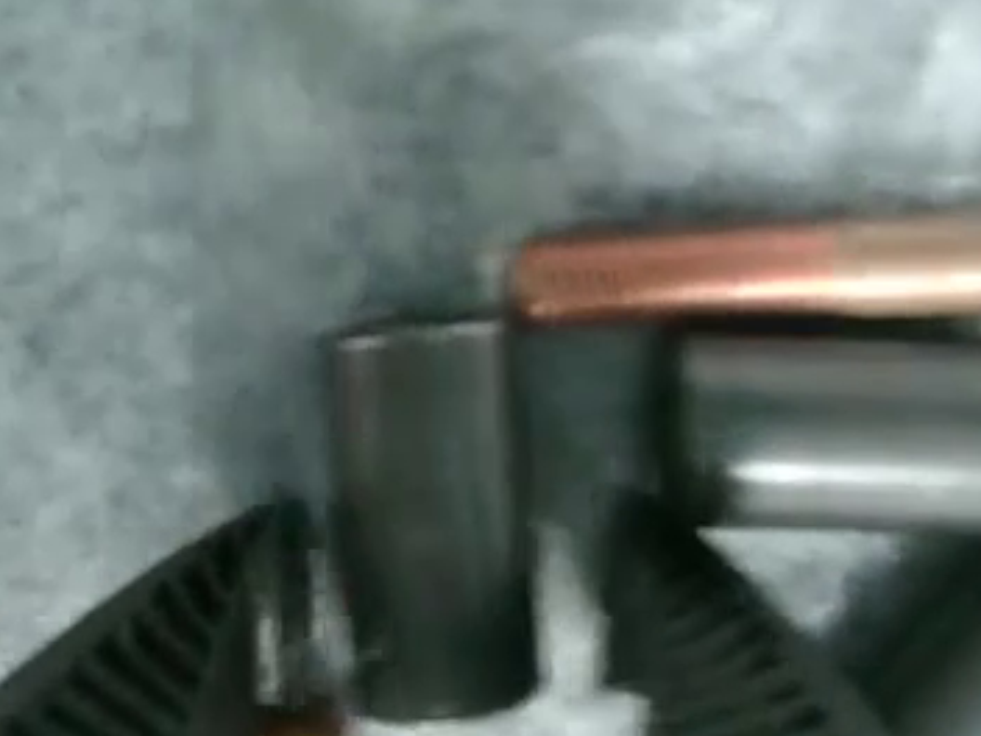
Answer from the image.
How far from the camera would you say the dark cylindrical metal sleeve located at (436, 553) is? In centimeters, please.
About 10.7 centimeters

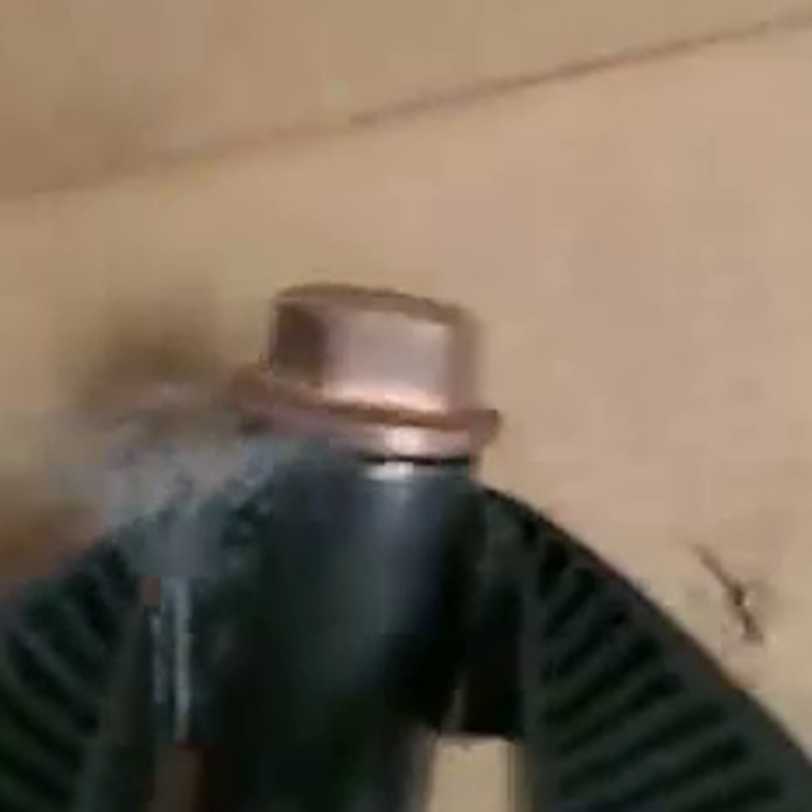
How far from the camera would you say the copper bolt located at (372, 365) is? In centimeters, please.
About 11.7 centimeters

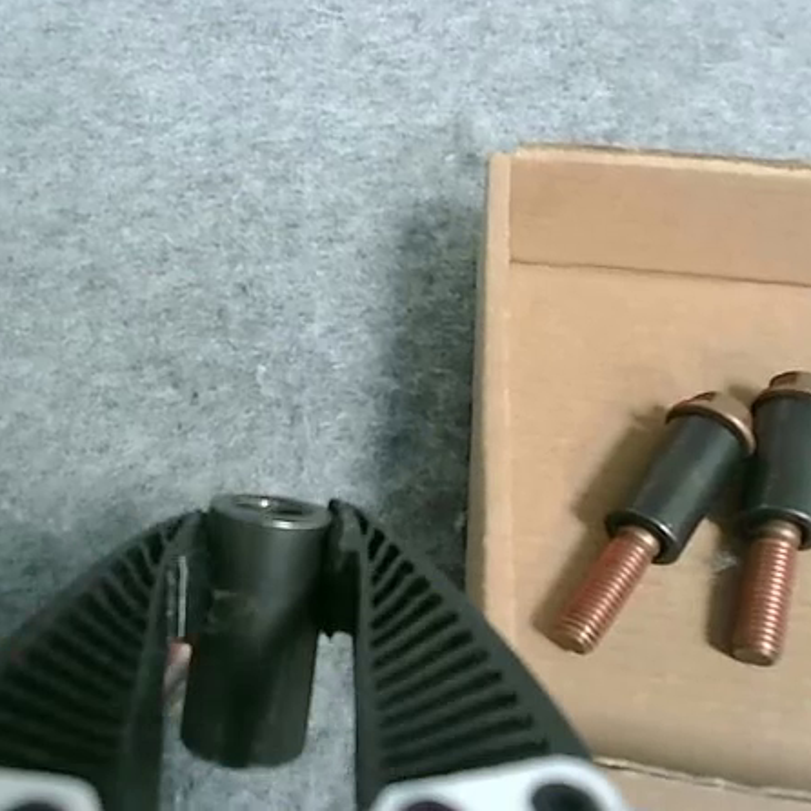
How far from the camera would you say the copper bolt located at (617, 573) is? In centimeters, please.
About 17.8 centimeters

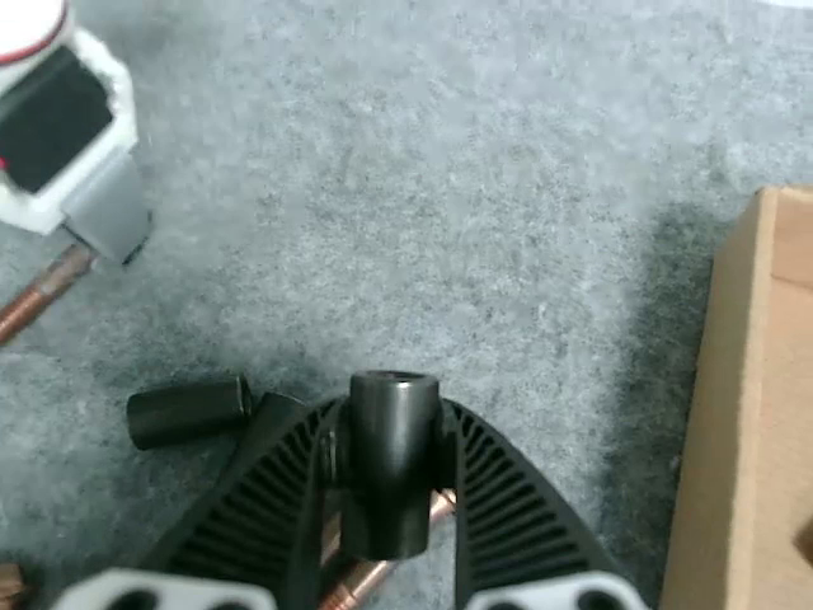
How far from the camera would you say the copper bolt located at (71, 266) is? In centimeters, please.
About 20.6 centimeters

